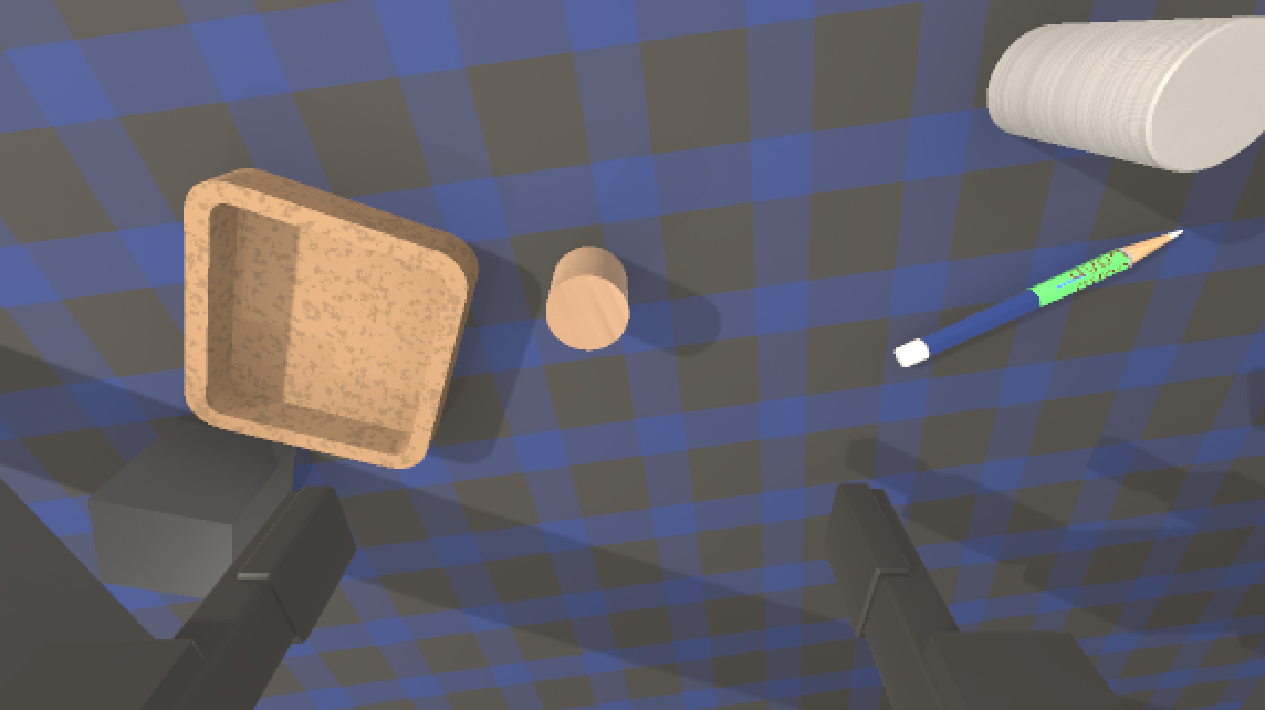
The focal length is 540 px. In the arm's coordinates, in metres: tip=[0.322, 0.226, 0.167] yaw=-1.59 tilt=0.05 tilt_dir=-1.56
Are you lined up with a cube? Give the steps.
Cube: at (186, 507)
Spot straight below the gripper: (599, 306)
Gap right in the image ~ -0.155 m
Gap up in the image ~ -0.071 m
Image right, in the arm's axes = (cos(yaw), sin(yaw)) = (cos(-1.59), sin(-1.59)) = (-0.019, -1.000)
Image up, in the arm's axes = (-sin(yaw), cos(yaw)) = (1.000, -0.019)
Move = gap right * image right + gap up * image up = -0.155 * (-0.019, -1.000) + (-0.071) * (1.000, -0.019) = (-0.068, 0.156) m
New position = tip + move = (0.322, 0.226) + (-0.068, 0.156) = (0.254, 0.382) m
Length of the move = sqrt((-0.068)**2 + 0.156**2) = 0.170 m
Lined up (within 0.02 m)? 0.170 >= 0.02, so no
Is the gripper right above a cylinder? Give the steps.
Cylinder: at (589, 299)
Spot straight below the gripper: (599, 306)
Gap right in the image ~ -0.003 m
Gap up in the image ~ 0.003 m
Image right, in the arm's axes = (cos(yaw), sin(yaw)) = (cos(-1.59), sin(-1.59)) = (-0.019, -1.000)
Image up, in the arm's axes = (-sin(yaw), cos(yaw)) = (1.000, -0.019)
Move = gap right * image right + gap up * image up = -0.003 * (-0.019, -1.000) + 0.003 * (1.000, -0.019) = (0.003, 0.003) m
New position = tip + move = (0.322, 0.226) + (0.003, 0.003) = (0.325, 0.229) m
Length of the move = sqrt(0.003**2 + 0.003**2) = 0.004 m
Lined up (within 0.02 m)? 0.004 < 0.02, so yes
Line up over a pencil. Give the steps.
Pencil: at (1029, 299)
Spot straight below the gripper: (599, 306)
Gap right in the image ~ 0.173 m
Gap up in the image ~ -0.012 m
Image right, in the arm's axes = (cos(yaw), sin(yaw)) = (cos(-1.59), sin(-1.59)) = (-0.019, -1.000)
Image up, in the arm's axes = (-sin(yaw), cos(yaw)) = (1.000, -0.019)
Move = gap right * image right + gap up * image up = 0.173 * (-0.019, -1.000) + (-0.012) * (1.000, -0.019) = (-0.015, -0.173) m
New position = tip + move = (0.322, 0.226) + (-0.015, -0.173) = (0.307, 0.053) m
Length of the move = sqrt((-0.015)**2 + (-0.173)**2) = 0.174 m
Lined up already (within 0.02 m)? 0.174 >= 0.02, so no
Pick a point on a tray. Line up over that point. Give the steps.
Tray: at (319, 317)
Spot straight below the gripper: (599, 306)
Gap right in the image ~ -0.109 m
Gap up in the image ~ -0.014 m
Image right, in the arm's axes = (cos(yaw), sin(yaw)) = (cos(-1.59), sin(-1.59)) = (-0.019, -1.000)
Image up, in the arm's axes = (-sin(yaw), cos(yaw)) = (1.000, -0.019)
Move = gap right * image right + gap up * image up = -0.109 * (-0.019, -1.000) + (-0.014) * (1.000, -0.019) = (-0.012, 0.109) m
New position = tip + move = (0.322, 0.226) + (-0.012, 0.109) = (0.310, 0.335) m
Length of the move = sqrt((-0.012)**2 + 0.109**2) = 0.110 m
Lined up already (within 0.02 m)? 0.110 >= 0.02, so no
